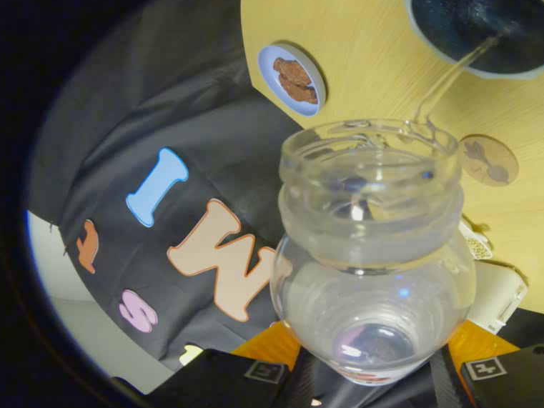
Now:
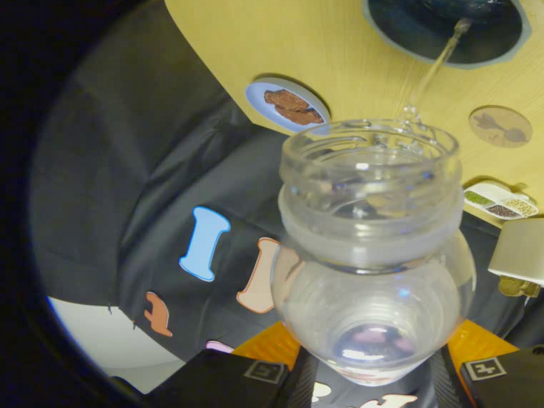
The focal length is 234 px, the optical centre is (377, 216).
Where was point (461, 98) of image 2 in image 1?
[460, 120]
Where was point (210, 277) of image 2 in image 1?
[149, 223]
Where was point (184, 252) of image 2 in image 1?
[135, 189]
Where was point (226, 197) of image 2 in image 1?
[196, 147]
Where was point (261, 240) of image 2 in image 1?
[212, 201]
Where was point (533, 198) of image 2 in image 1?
[491, 242]
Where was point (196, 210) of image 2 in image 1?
[162, 150]
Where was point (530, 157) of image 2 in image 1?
[503, 200]
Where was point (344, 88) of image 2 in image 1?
[351, 76]
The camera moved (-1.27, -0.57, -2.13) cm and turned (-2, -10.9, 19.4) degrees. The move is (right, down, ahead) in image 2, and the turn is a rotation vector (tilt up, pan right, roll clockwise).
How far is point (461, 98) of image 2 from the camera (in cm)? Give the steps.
Match in image 1: (460, 120)
Lens distortion: too large to triangulate
Depth by eye ≈ 24.6 cm
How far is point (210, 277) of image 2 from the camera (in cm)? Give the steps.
Match in image 1: (149, 223)
Lens distortion: too large to triangulate
Depth by eye ≈ 69.1 cm
